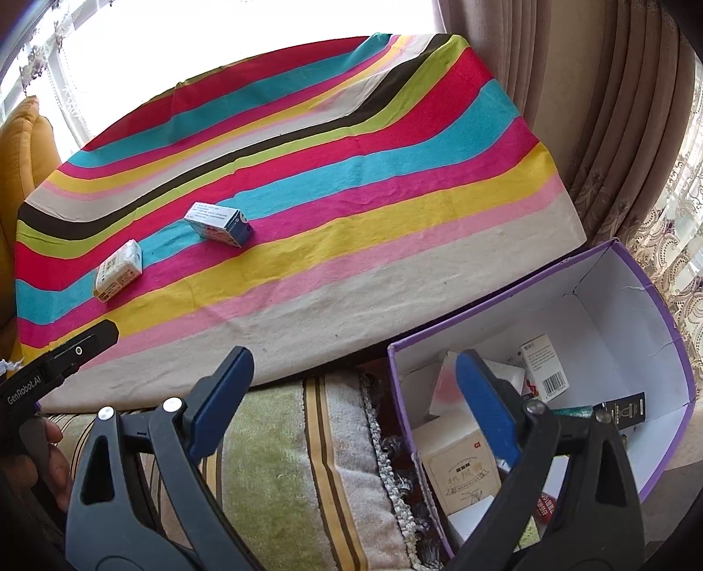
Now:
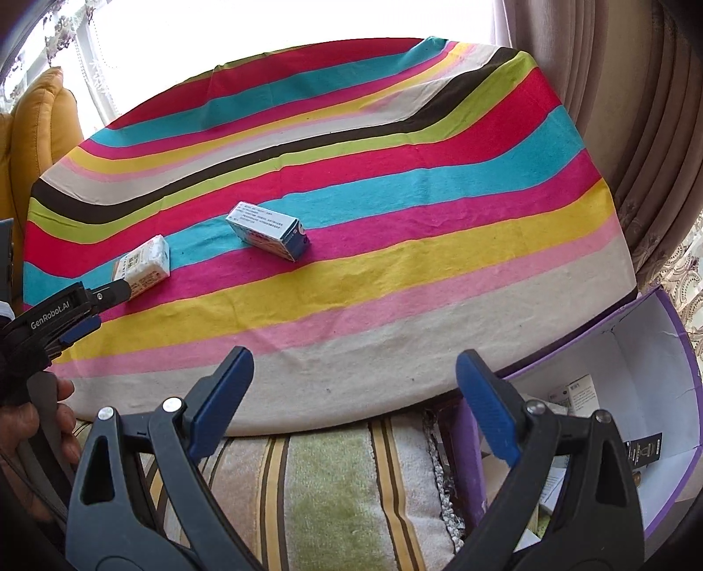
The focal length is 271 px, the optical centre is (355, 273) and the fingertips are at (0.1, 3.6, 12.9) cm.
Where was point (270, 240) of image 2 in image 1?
[217, 230]
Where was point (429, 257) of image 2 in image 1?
[355, 230]
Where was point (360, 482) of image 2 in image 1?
[288, 431]
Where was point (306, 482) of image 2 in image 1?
[242, 430]
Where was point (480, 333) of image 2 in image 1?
[401, 292]
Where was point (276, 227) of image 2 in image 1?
[221, 218]
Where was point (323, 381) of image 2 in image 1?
[261, 342]
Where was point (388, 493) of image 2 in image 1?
[316, 443]
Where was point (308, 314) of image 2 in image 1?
[249, 289]
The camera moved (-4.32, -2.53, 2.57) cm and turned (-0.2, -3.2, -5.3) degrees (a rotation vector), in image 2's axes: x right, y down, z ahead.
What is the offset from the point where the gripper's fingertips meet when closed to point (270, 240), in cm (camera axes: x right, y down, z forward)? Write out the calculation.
Match in image 1: (217, 230)
Lens distortion: too large to triangulate
Depth by eye ≈ 20.7 cm
Right of the camera ≈ -6.8 cm
Down from the camera ≈ -2.6 cm
From the fingertips = (right, down, depth) - fingertips = (-6.8, -2.6, 20.7) - (0.1, 3.6, 12.9) = (-6.9, -6.2, 7.8) cm
Between the fingers? no
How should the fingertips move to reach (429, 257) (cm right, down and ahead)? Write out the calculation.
Match in image 1: (355, 230)
Lens distortion: small
Without the rotation = (355, 230) rotated by (0.2, 3.2, 5.3) degrees = (374, 230)
Shift in x = 374 - 429 = -55 px
Pixels from centre = 374 - 355 = 19 px
Depth = (focal length · move right - pixels from centre · move ahead) / shift = (271 · (-4.32) - 19 · 2.57) / (-55) = (-1170.72 - 48.83) / (-55) = -1219.55 / (-55) = 22.2 cm
Right of the camera ≈ 6.2 cm
Down from the camera ≈ -1.4 cm
From the fingertips = (right, down, depth) - fingertips = (6.2, -1.4, 22.2) - (0.1, 3.6, 12.9) = (6.1, -5.0, 9.3) cm
Between the fingers? no
